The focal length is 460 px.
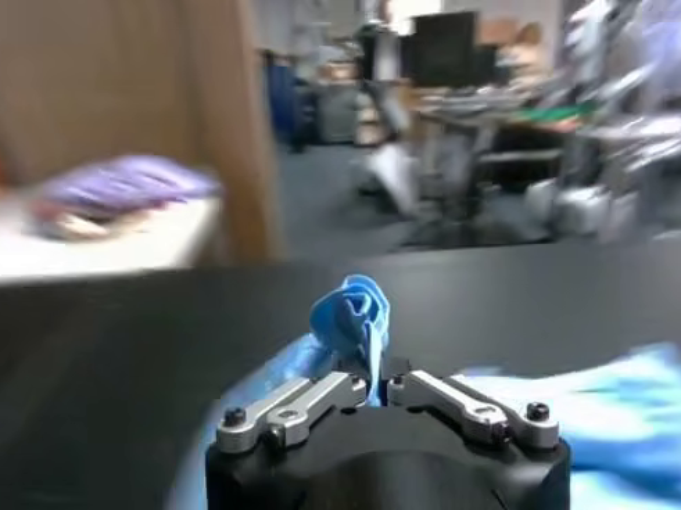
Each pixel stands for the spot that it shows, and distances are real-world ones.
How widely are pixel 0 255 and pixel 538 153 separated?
3.812m

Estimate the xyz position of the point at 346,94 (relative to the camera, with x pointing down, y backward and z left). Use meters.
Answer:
(-2.000, -5.707, -0.072)

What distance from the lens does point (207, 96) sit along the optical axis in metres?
1.205

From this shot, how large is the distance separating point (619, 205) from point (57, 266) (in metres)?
1.788

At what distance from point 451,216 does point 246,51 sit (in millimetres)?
1944

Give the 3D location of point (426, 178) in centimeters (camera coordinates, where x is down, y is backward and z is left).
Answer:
(-56.2, -332.7, -63.1)

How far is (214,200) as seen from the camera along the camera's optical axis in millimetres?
1006

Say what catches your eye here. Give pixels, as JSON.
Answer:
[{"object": "T-shirt", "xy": [351, 322]}]

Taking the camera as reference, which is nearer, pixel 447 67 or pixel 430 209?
pixel 447 67

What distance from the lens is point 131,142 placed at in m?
1.300

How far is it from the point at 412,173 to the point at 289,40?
420.8cm

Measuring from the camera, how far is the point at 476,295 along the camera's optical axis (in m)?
0.519

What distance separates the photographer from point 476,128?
7.002ft

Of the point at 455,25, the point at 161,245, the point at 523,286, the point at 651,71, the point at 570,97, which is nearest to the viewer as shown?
the point at 523,286

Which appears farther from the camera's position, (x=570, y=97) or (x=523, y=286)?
(x=570, y=97)

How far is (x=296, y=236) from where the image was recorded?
3.004 metres

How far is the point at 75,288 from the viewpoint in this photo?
0.589m

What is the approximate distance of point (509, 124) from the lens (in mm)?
1980
